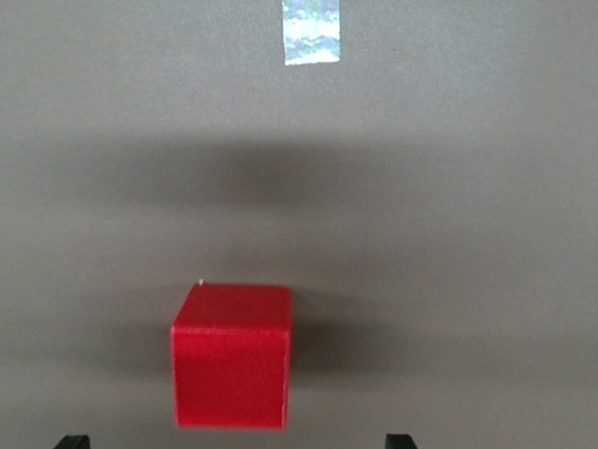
the spot at pixel <360, 1> distance from viewpoint: 0.214 m
the red block seen at <229, 355> camera range: 0.197 m
line length the red block seen at <229, 355> to the spot at pixel <247, 314>: 0.020 m
depth of the spot at pixel <386, 301>: 0.246 m
measured distance the spot at pixel <356, 421> to the spot at pixel <26, 130>: 0.217 m
